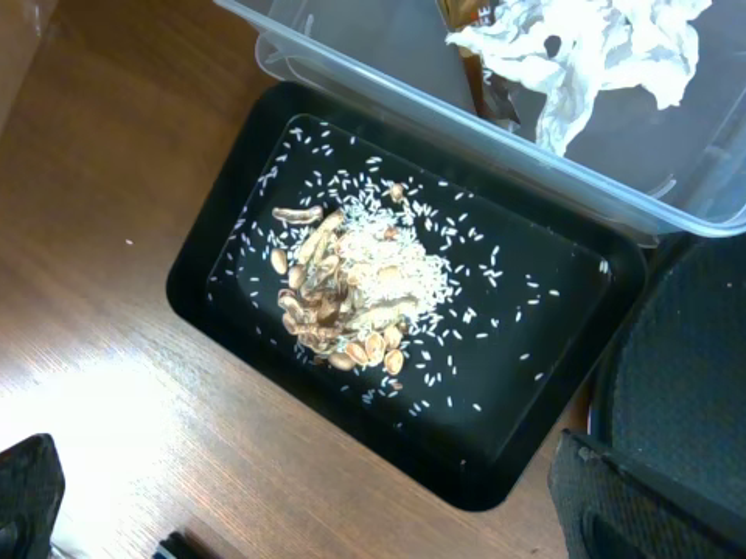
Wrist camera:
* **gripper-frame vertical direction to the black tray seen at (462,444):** Down.
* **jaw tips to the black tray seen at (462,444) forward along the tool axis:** 7.4 in.
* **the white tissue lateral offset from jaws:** Right by 7.0 in.
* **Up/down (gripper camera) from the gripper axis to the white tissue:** Up.
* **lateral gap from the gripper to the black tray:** Right by 4.1 in.
